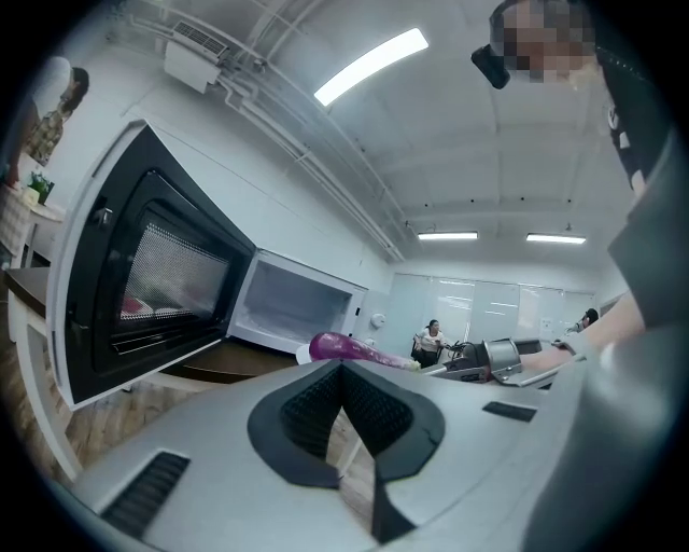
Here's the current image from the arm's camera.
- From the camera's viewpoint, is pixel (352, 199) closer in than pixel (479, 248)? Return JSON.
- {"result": true}
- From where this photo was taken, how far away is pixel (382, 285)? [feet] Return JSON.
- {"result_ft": 14.5}
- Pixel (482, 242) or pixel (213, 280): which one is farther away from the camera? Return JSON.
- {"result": "pixel (482, 242)"}
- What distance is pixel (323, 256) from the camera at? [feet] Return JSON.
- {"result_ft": 9.9}
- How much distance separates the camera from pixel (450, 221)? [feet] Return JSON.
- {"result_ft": 11.1}
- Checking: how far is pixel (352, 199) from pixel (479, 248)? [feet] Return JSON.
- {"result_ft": 11.2}
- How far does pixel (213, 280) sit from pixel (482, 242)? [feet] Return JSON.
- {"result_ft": 16.4}
